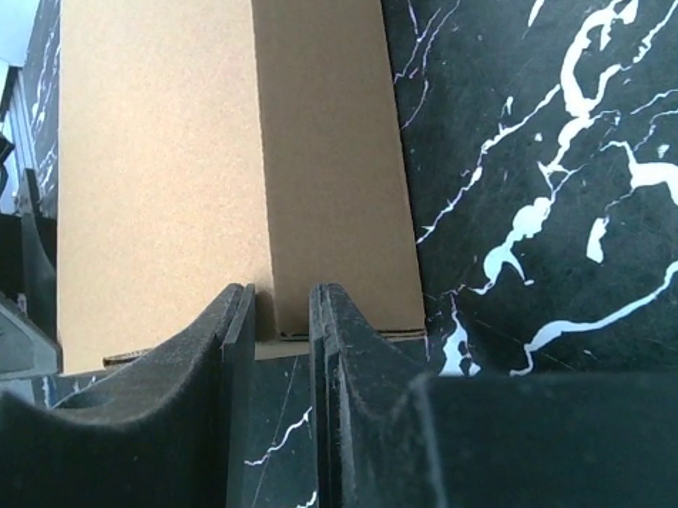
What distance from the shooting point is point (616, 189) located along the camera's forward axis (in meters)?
0.142

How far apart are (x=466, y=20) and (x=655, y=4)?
5.7 centimetres

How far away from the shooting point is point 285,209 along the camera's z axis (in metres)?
0.154

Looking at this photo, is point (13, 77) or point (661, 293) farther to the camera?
point (13, 77)

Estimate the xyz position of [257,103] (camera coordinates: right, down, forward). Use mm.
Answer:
(-23, -43, 158)

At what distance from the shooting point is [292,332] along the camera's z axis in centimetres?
14.5

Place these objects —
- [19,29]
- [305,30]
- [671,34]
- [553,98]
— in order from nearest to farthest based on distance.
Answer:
[671,34] → [553,98] → [305,30] → [19,29]

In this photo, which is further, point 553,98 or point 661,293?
point 553,98

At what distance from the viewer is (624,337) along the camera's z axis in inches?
5.47

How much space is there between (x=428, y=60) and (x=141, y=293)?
131 mm

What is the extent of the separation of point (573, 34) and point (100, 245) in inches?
7.69

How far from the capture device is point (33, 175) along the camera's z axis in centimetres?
64.0

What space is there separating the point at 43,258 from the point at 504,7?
0.299 metres

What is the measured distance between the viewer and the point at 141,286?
0.203 m

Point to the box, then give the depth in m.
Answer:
(200, 100), 0.180 m

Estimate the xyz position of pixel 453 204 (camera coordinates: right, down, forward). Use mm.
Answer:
(36, -16, 179)

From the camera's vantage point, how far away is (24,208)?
63.0 centimetres

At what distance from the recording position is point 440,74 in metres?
0.185
